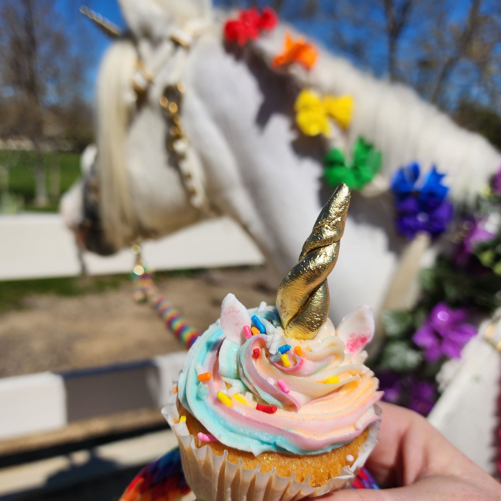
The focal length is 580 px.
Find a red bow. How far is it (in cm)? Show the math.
Pixel: (250, 25)
Edges: (224, 36), (275, 13)
Size in pixels = √((275 - 224)² + (36 - 13)²) = 56 px
Actual size ≈ 12.3 cm
Distance from the camera = focal length × actual size / size in pixels = 580 × 12.3 / 56 = 127.4 cm
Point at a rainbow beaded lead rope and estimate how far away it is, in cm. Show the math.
Pixel: (160, 302)
Edges: (130, 248), (191, 346)
Size in pixels = √((191 - 130)² + (346 - 248)²) = 115 px
Actual size ≈ 30.1 cm
Distance from the camera = focal length × actual size / size in pixels = 580 × 30.1 / 115 = 151.8 cm
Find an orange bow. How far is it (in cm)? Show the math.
Pixel: (296, 53)
Edges: (273, 59), (316, 51)
Size in pixels = √((316 - 273)² + (59 - 51)²) = 44 px
Actual size ≈ 9.2 cm
Distance from the camera = focal length × actual size / size in pixels = 580 × 9.2 / 44 = 121.3 cm
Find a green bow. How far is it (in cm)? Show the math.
Pixel: (355, 168)
Edges: (323, 175), (381, 156)
Size in pixels = √((381 - 323)² + (175 - 156)²) = 61 px
Actual size ≈ 12.4 cm
Distance from the camera = focal length × actual size / size in pixels = 580 × 12.4 / 61 = 117.9 cm
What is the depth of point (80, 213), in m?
1.597
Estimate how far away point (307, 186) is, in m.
1.242
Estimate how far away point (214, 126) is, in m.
1.311
